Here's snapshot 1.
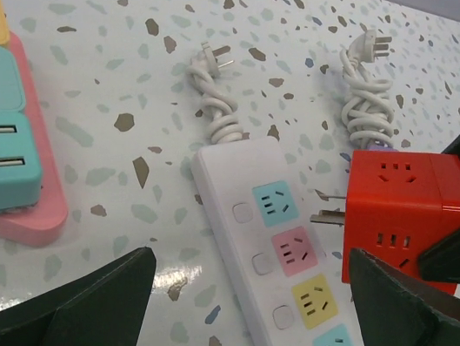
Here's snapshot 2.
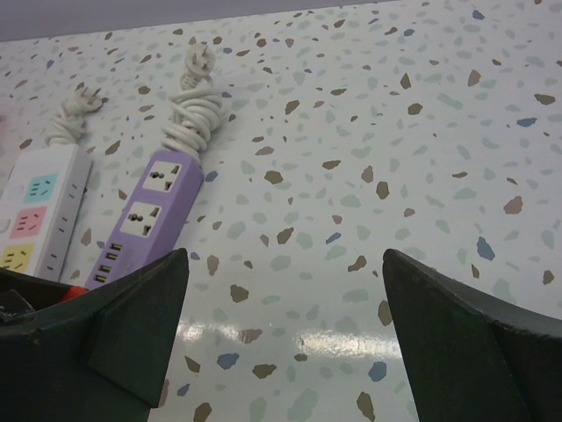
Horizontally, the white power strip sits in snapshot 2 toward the left.
